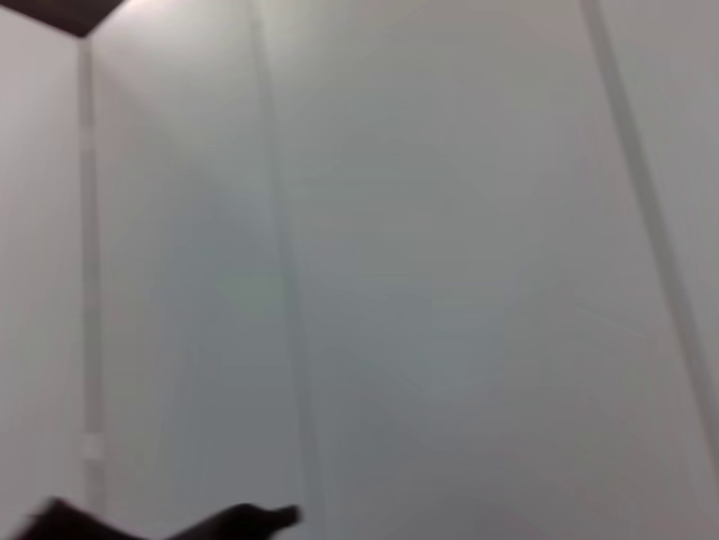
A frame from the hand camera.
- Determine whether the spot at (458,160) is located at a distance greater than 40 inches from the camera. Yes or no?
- no
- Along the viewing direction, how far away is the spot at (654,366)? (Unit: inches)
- Along the camera's viewing axis, the spot at (654,366) is 18.2 inches out.
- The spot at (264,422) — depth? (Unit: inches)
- The range from the camera to the spot at (264,422) is 27.4 inches.
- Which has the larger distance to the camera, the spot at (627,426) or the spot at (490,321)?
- Of the spot at (627,426) and the spot at (490,321), the one with the larger depth is the spot at (490,321).
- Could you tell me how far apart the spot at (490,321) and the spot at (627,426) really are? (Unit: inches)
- In the real scene, the spot at (490,321) and the spot at (627,426) are separated by 5.1 inches, point to point.
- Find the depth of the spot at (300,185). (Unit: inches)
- The distance between the lens and the spot at (300,185) is 27.3 inches.
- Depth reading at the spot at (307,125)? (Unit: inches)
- From the viewpoint of this photo, the spot at (307,125) is 27.4 inches away.
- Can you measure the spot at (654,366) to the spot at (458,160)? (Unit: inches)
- Measured point to point, the spot at (654,366) and the spot at (458,160) are 9.0 inches apart.
